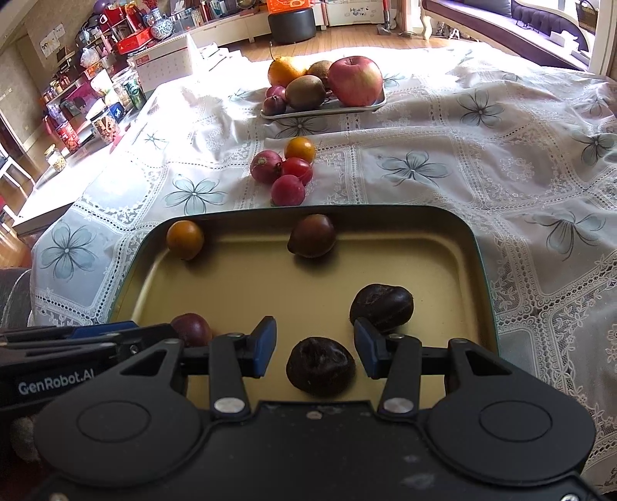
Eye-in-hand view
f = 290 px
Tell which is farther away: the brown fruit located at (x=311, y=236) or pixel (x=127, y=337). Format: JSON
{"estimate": "brown fruit located at (x=311, y=236)"}

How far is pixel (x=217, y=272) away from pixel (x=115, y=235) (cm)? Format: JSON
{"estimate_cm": 15.8}

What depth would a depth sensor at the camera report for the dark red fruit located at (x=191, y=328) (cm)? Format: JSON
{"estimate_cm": 20.1}

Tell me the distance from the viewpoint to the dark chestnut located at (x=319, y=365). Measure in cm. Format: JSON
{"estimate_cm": 17.1}

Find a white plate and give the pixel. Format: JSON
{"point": [324, 112]}

